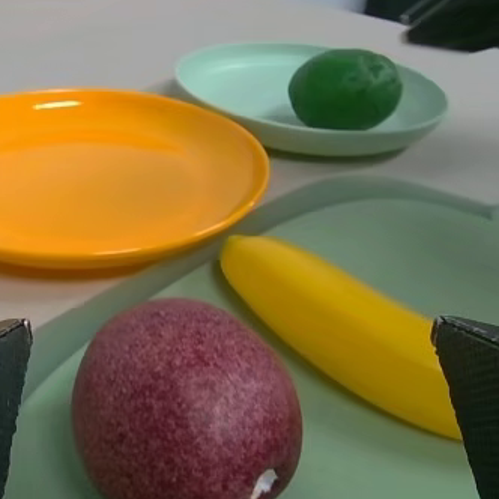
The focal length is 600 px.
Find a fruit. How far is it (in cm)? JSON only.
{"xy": [349, 87], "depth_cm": 36.9}
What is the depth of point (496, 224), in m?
0.309
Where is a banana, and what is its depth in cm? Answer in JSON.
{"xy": [365, 340], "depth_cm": 20.4}
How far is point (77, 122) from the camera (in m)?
0.386
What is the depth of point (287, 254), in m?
0.240
